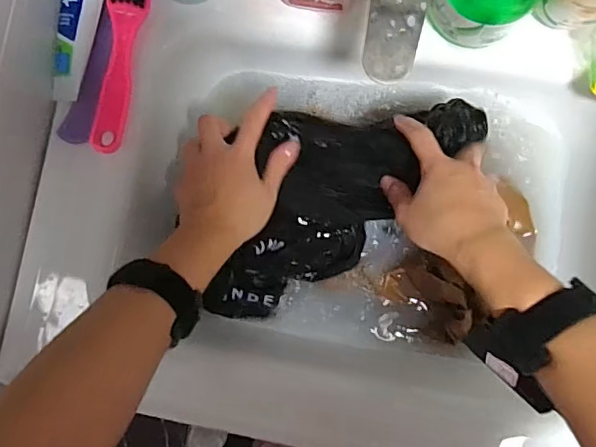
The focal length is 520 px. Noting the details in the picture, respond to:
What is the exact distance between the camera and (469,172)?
386mm

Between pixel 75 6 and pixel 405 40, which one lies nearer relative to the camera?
pixel 405 40

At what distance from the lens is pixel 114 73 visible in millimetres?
470

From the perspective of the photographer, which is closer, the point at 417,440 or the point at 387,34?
the point at 387,34

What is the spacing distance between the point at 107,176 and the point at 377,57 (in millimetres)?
282

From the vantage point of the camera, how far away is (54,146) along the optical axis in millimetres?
483

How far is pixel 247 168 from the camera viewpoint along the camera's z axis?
0.437 metres

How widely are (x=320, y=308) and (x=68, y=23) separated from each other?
0.356 metres

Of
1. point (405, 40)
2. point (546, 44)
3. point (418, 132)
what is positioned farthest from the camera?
point (546, 44)

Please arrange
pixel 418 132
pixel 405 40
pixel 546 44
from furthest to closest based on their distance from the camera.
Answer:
pixel 546 44
pixel 418 132
pixel 405 40

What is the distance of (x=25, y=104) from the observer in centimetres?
44.6

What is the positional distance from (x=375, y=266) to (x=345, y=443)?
166mm

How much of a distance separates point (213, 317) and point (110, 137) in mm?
192

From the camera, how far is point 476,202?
376mm

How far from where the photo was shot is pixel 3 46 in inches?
16.04

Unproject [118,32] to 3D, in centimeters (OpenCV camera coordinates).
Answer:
(-16.5, -17.6, 46.5)

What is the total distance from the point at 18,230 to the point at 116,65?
0.173m

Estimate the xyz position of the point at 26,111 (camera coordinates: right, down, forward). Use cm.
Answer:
(-23.9, -9.9, 45.0)

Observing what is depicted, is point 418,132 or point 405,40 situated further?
point 418,132

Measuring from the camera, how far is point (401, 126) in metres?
0.435

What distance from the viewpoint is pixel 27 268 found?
0.487 m

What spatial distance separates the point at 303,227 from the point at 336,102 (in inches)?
5.22

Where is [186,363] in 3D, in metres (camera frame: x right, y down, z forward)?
(-0.100, 0.124, 0.477)
